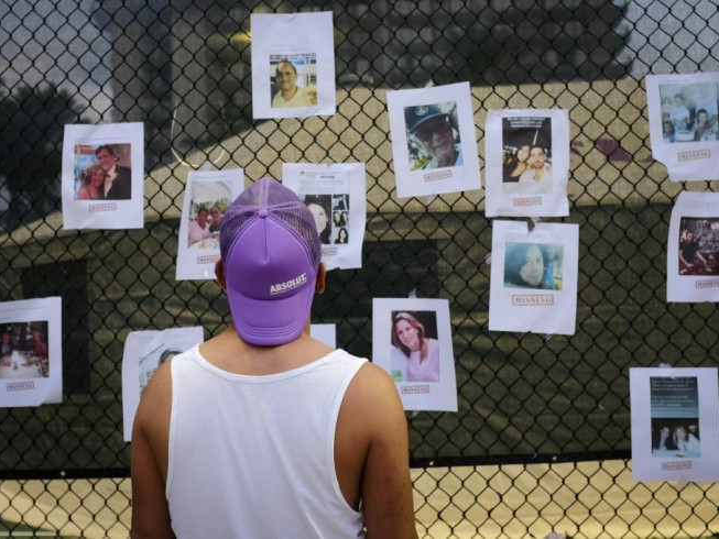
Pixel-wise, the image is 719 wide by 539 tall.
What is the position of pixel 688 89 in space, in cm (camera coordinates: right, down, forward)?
(98, -54, 240)

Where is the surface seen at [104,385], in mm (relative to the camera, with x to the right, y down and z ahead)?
(-783, 356, 2479)

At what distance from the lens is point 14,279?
8.33ft

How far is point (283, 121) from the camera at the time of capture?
2461 mm

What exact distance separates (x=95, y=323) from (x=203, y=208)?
0.50 m

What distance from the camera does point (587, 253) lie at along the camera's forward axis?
244 cm

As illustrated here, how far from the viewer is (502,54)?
2418 mm

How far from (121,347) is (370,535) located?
1.43 m

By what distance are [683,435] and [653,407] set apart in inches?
5.2

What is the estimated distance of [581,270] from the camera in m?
2.44

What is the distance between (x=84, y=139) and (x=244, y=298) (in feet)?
4.70

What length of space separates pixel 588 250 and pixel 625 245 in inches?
4.5

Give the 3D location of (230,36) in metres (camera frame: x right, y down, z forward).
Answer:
(-0.39, -0.71, 2.46)

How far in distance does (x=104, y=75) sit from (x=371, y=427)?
5.66 ft

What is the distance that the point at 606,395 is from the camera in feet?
7.98

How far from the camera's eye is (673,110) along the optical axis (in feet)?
7.86

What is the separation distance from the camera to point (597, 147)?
7.99ft

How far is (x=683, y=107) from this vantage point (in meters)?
2.39
